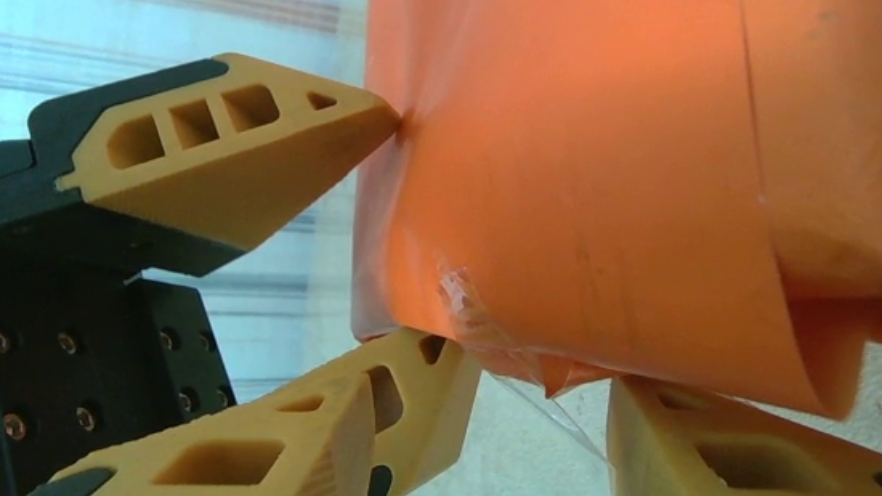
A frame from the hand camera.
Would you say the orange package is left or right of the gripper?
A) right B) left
A

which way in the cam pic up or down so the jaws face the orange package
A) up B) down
A

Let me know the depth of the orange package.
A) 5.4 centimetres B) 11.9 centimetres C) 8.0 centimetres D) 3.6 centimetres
A

